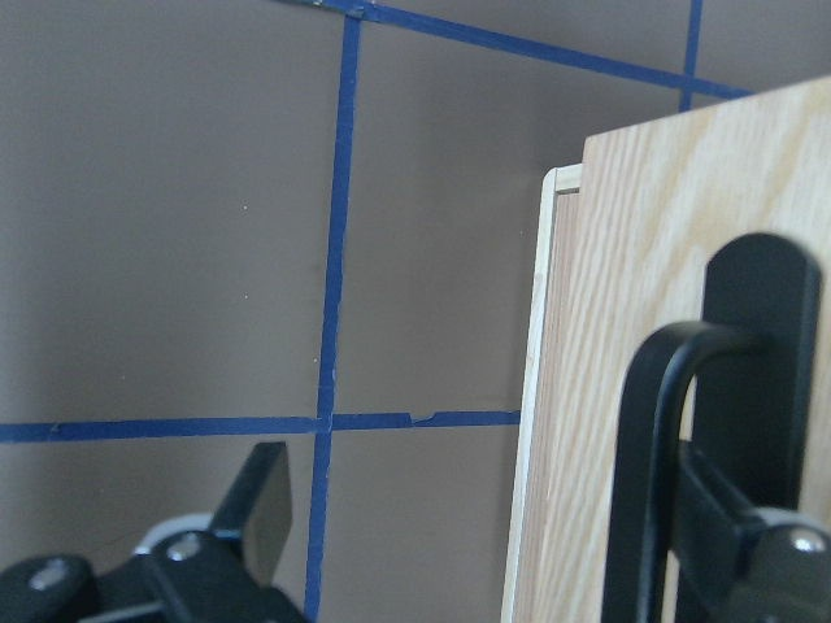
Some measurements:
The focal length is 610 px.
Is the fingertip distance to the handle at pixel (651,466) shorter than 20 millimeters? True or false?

false

